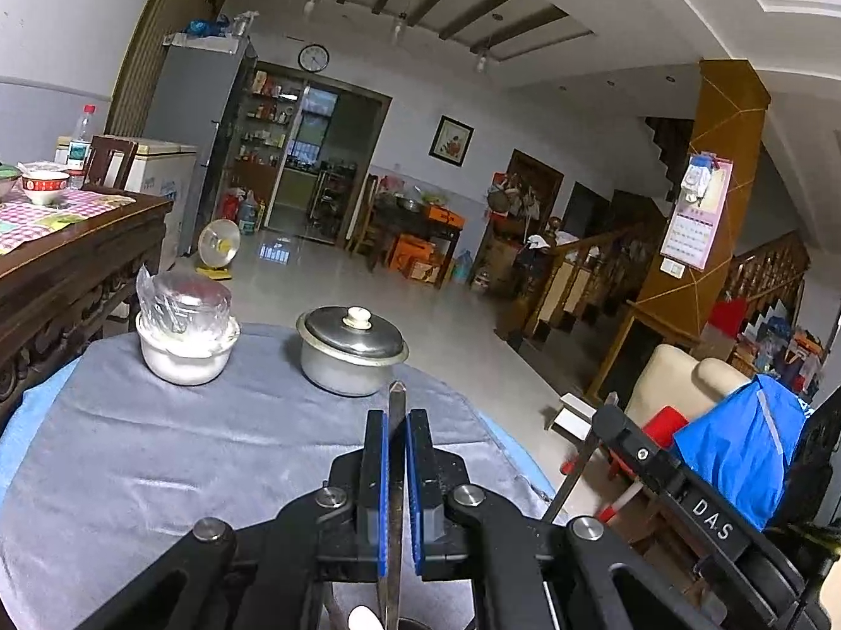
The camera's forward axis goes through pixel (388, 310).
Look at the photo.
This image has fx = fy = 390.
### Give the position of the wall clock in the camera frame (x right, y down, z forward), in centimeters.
-88.9, -313.7, 377.4

